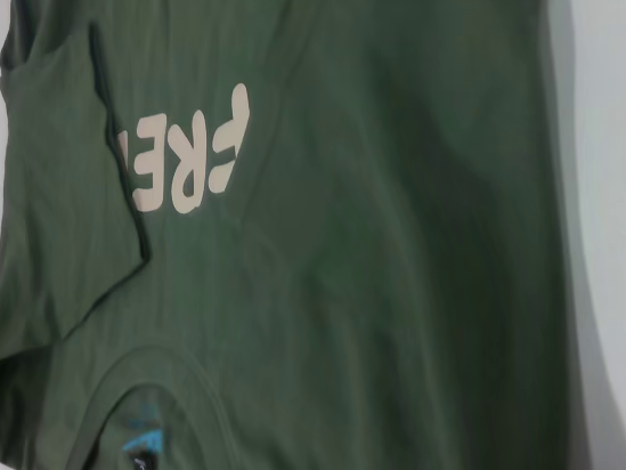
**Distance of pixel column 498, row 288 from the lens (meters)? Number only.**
0.208

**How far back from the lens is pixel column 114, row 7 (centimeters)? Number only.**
43.6

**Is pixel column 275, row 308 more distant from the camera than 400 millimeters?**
no

